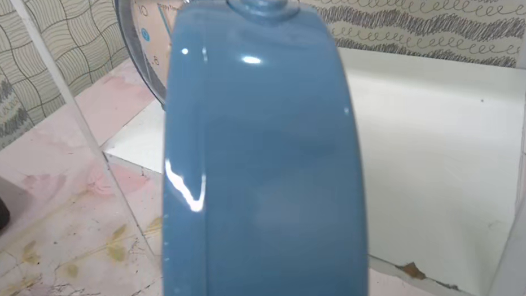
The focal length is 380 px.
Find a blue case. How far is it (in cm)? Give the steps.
Position in the image: (264, 260)
Edges: (164, 226), (365, 221)
Size in the image = √((365 − 164)² + (226 − 221)²) = 201 px
Actual size ≈ 3.7 cm
Depth = focal length × actual size ÷ size in the image = 380 × 3.7 ÷ 201 = 7.0 cm
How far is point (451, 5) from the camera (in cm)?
54.4
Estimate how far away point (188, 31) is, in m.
0.083
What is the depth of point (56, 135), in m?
0.639
